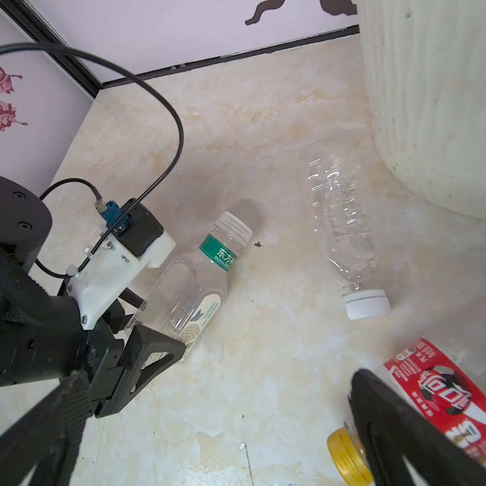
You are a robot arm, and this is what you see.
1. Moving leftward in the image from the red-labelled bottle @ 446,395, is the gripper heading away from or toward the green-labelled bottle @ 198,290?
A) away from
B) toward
B
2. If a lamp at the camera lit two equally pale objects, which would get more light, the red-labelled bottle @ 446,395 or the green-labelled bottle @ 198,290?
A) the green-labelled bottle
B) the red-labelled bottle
B
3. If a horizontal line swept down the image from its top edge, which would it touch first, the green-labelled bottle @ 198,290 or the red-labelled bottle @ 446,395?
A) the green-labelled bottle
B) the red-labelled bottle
A
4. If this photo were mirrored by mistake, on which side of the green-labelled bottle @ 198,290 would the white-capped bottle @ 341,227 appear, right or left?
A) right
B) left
B
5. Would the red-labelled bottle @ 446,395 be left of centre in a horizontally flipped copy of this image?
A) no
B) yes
B
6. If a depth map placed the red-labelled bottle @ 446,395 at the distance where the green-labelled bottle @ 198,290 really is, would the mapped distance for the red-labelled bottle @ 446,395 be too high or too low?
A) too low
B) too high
B
